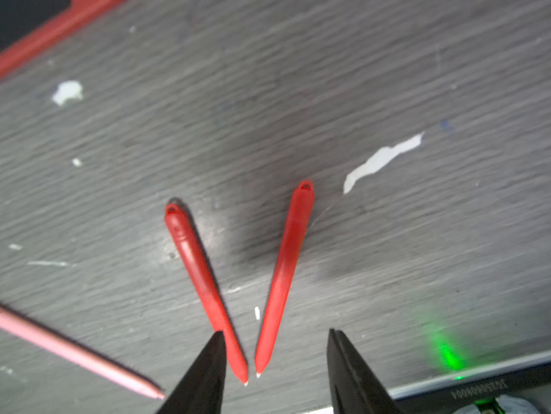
The left/right gap between the gripper fingers and the pink stylus seen at (33,334) measures 0.13 meters left.
Only counting the approach direction, the red stylus seen at (302,203) is forward of the fingertip plane by 0.02 meters.
To aim the arm at the red stylus seen at (302,203), jog it 0.01 meters right and 0.05 meters up.
